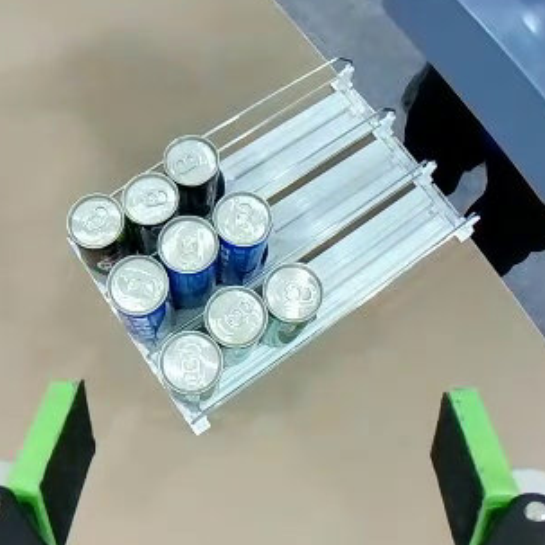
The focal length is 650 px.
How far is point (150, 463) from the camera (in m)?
0.613
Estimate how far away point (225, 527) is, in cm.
59.5
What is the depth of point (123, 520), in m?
0.591
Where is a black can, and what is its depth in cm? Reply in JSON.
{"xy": [191, 160], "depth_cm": 58.9}
